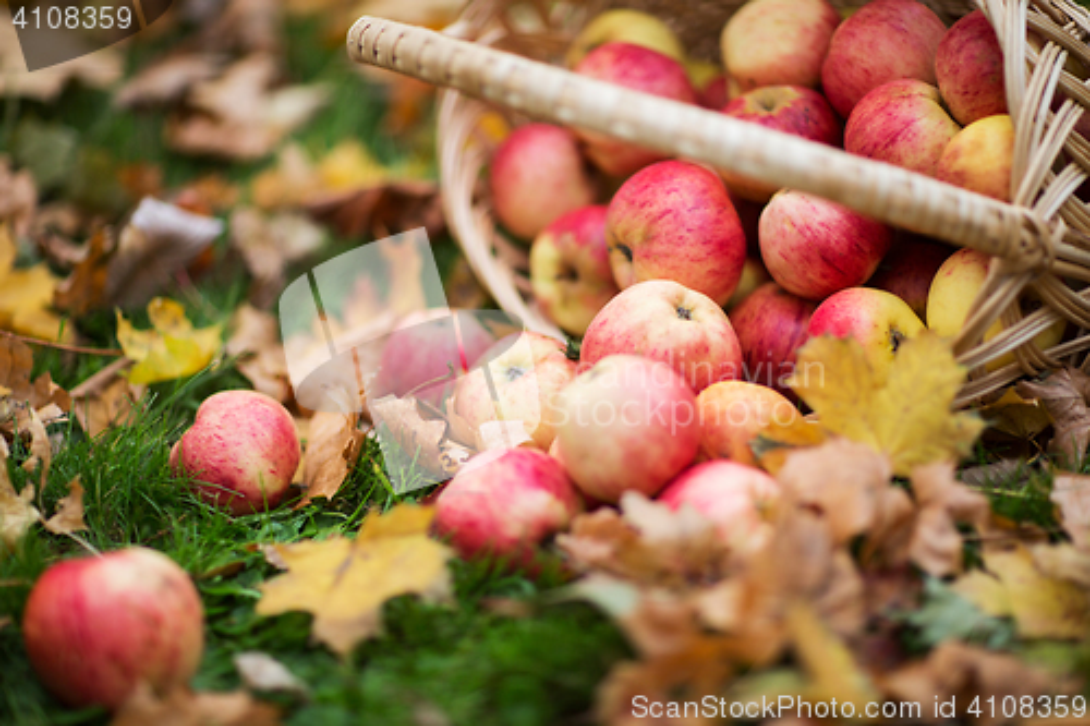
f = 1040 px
Q1. Work out how far the red apple at [114, 626] is from the yellow apple at [962, 299].
(A) 401 millimeters (B) 826 millimeters
A1. A

Q2. Does the red apple at [114, 626] measure less than 110 millimeters from side to side?
(A) No (B) Yes
A2. B

Q3. From the camera, how far is the red apple at [114, 626]?
(A) 388 millimeters (B) 257 millimeters (C) 170 millimeters (D) 113 millimeters
A3. A

Q4. Give the true size of the red and yellow apple at [665, 332] along its longest axis.
(A) 74 millimeters (B) 146 millimeters (C) 37 millimeters
A4. A

Q5. How far from the camera would you say the red and yellow apple at [665, 332] is?
(A) 512 millimeters (B) 238 millimeters
A5. A

